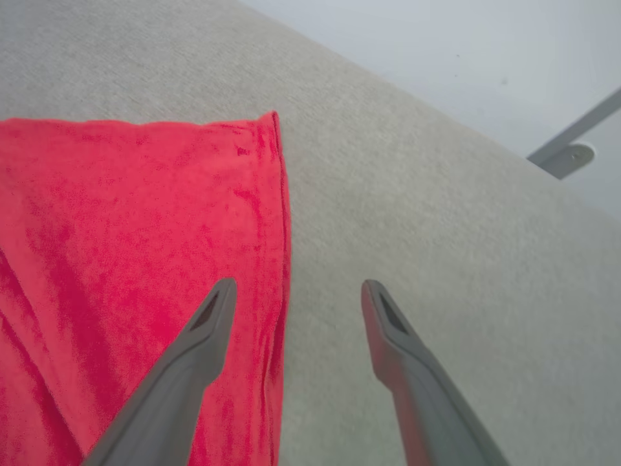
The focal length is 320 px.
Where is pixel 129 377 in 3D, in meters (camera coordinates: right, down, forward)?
(-0.099, 0.078, 0.167)

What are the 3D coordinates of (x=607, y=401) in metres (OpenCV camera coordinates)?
(0.228, 0.130, 0.246)

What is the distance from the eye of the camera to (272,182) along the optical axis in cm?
23.5

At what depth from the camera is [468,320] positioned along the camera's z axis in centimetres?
23.5

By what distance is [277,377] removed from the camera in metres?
0.195

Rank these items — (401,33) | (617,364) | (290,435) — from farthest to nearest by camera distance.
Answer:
(401,33) → (617,364) → (290,435)

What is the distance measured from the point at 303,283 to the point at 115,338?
0.384 feet

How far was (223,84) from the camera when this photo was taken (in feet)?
0.845

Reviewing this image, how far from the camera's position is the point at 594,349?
25.5cm

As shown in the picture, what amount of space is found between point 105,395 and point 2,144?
0.185 meters

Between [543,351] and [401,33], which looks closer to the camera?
[543,351]

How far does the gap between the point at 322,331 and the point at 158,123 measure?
0.640ft

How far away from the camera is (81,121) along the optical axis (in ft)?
0.736

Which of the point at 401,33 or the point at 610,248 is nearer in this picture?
the point at 610,248

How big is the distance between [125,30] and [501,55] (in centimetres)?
40.0

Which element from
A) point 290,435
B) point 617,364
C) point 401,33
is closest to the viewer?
point 290,435

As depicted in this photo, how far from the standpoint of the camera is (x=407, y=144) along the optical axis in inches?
10.84

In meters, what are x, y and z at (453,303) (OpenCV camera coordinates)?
(0.103, 0.051, 0.236)

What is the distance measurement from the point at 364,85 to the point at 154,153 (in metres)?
0.190

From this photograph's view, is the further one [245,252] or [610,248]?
[610,248]

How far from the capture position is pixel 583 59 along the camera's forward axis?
0.346 metres

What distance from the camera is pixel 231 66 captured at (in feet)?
0.871

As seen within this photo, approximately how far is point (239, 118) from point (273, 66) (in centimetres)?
6.5
